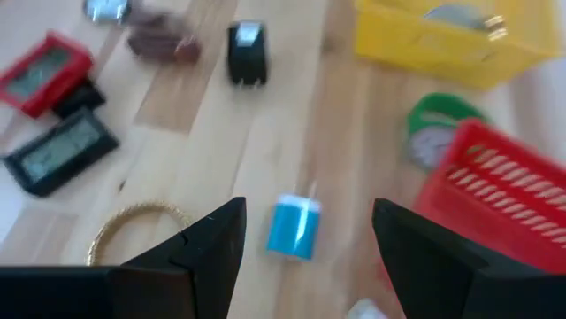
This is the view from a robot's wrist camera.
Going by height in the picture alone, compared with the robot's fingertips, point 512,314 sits lower.
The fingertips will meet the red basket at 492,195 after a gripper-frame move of 136 mm right, 37 mm down and 82 mm forward.
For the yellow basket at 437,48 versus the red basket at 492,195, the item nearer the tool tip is the red basket.
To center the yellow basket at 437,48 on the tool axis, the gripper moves 112 mm right and 60 mm up.
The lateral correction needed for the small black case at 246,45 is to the left.
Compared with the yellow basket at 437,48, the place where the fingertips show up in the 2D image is lower.
